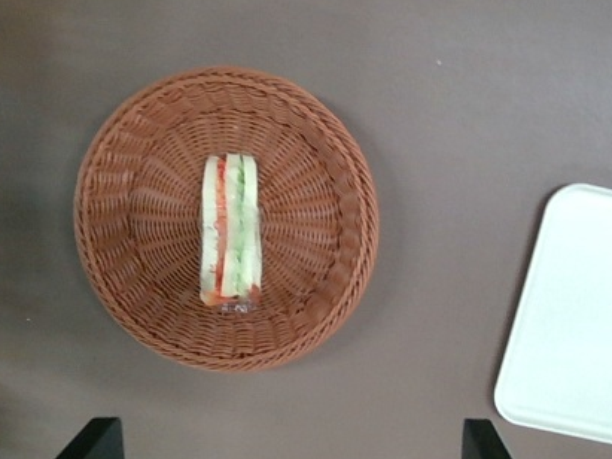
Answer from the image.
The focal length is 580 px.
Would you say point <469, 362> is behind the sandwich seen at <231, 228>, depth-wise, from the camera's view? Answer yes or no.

yes

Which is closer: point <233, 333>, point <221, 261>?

point <221, 261>

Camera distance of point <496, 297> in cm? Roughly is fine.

60

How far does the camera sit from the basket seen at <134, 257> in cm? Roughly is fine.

61

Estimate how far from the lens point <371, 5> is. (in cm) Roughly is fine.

57

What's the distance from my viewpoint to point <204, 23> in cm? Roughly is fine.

59

